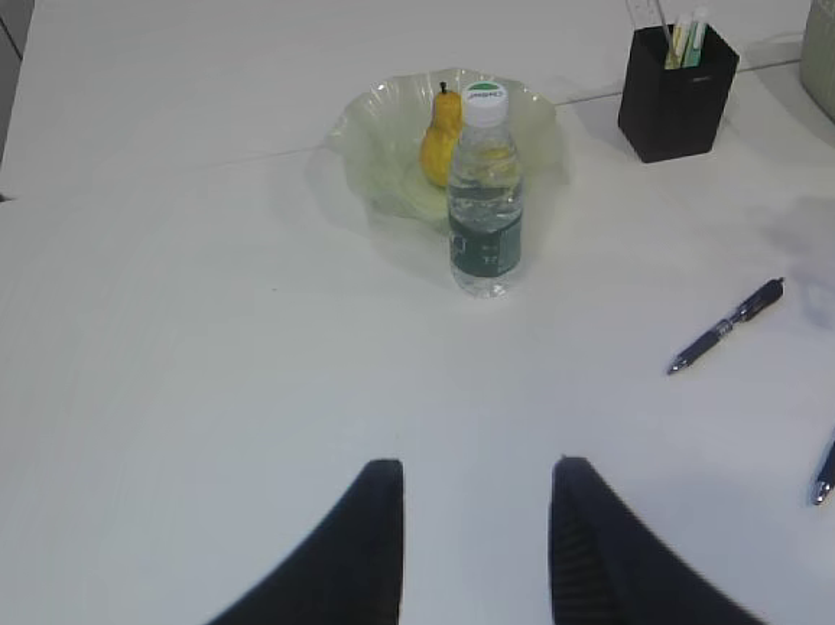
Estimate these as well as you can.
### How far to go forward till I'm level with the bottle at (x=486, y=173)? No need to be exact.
41 centimetres

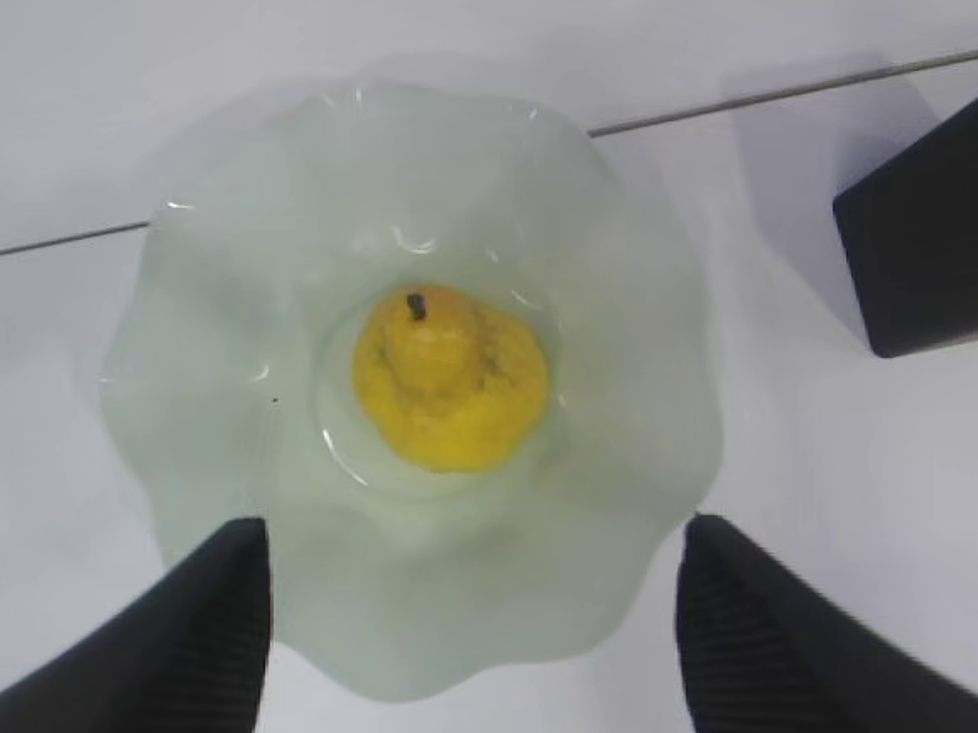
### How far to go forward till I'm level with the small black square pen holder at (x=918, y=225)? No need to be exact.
21 centimetres

